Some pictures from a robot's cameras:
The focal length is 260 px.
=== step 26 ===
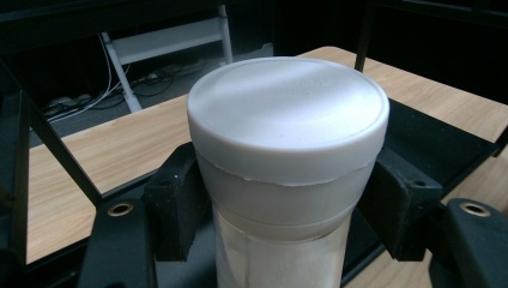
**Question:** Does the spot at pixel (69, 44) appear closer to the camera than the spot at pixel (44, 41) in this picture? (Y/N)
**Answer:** N

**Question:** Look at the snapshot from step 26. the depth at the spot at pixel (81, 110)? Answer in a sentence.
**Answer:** That's 165.7 centimeters.

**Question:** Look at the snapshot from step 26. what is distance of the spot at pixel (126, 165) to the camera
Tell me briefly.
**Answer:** Around 31.8 centimeters.

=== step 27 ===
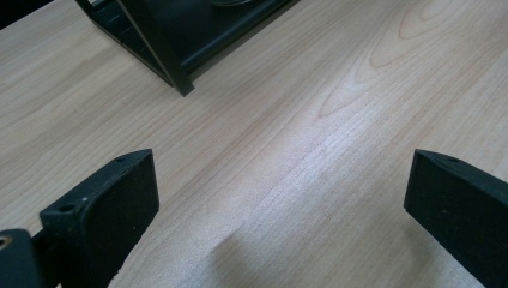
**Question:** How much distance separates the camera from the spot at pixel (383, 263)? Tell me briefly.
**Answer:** Roughly 9.4 centimeters.

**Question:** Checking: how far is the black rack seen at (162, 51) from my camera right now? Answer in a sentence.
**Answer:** Its depth is about 15.1 centimeters.

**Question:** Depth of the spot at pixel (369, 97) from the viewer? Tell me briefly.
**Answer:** About 13.7 centimeters from the camera.

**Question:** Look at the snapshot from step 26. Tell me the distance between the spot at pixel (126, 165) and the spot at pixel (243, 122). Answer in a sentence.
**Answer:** It's about 30.8 centimeters.

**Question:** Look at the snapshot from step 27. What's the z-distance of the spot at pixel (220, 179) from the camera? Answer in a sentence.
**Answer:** It's 13.2 centimeters away.

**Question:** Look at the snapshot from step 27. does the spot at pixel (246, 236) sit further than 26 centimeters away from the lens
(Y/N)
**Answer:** N

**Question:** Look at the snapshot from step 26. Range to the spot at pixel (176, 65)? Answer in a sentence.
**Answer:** It's 205.4 centimeters away.

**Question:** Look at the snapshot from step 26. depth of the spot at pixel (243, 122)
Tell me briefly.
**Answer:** About 5.4 centimeters from the camera.

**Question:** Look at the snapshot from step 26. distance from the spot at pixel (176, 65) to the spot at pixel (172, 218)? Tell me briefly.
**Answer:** Roughly 216.9 centimeters.

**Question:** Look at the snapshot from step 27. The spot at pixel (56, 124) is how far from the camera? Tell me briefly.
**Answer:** Depth: 19.7 centimeters.

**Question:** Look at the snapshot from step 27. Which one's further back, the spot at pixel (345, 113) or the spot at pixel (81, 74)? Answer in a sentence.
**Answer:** I'd go with the spot at pixel (81, 74).

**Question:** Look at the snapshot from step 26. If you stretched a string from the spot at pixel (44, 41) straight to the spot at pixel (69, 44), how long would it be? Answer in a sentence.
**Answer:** I'd say 176.0 centimeters.

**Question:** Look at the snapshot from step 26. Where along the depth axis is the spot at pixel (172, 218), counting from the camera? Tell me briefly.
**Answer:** Roughly 6.9 centimeters from the viewpoint.

